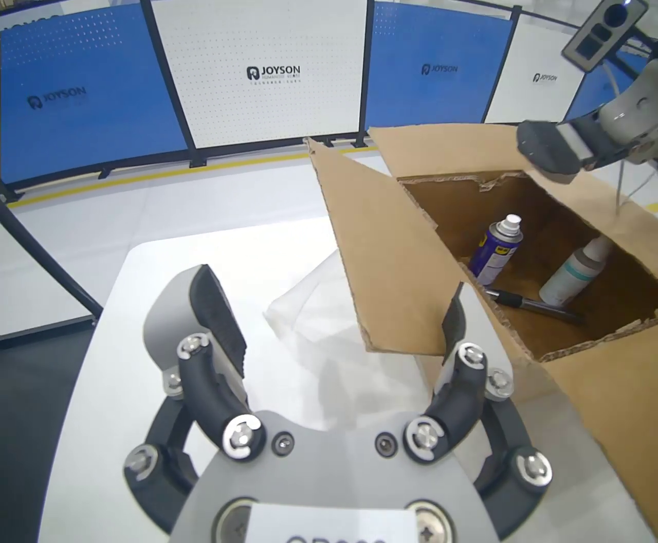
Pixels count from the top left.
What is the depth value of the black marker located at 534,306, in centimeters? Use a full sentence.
The z-distance from the camera to the black marker located at 534,306 is 34.0 cm.
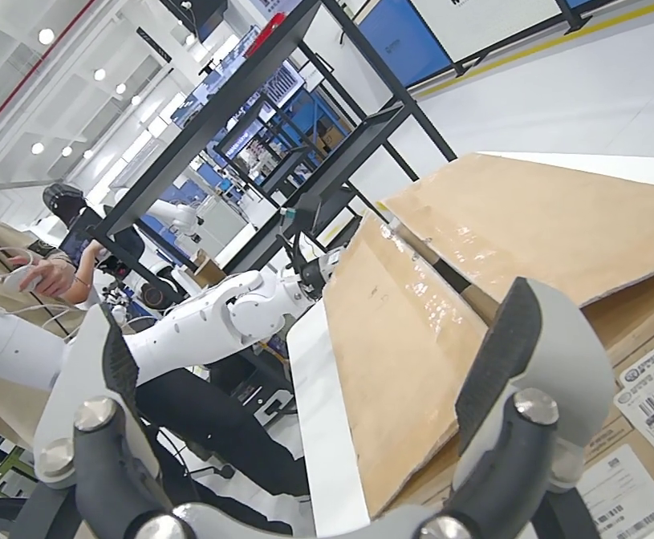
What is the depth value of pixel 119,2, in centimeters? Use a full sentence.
The z-distance from the camera to pixel 119,2 is 460.7 cm.
